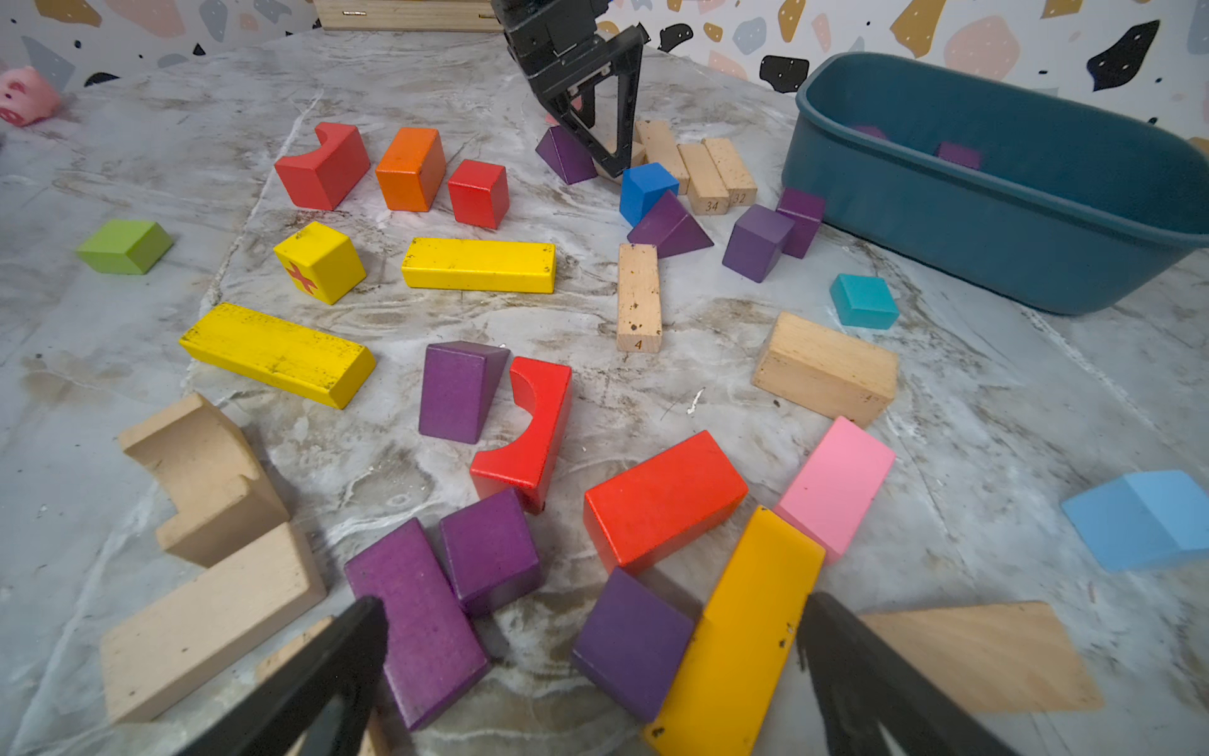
Input: For a two-finger grasp, how wide is the purple brick at pixel (x=635, y=636)?
Output: 3.0 centimetres
Input: How far should the jaws open to grab the purple cube at pixel (x=762, y=232)?
Output: 3.2 centimetres
Input: Which is nearer in depth, the purple cube at pixel (x=762, y=232) or the purple block at pixel (x=438, y=663)?
Output: The purple block
Input: Please compute the straight-line distance between the purple cube at pixel (x=762, y=232) and the purple block at pixel (x=438, y=663).
Output: 26.2 centimetres
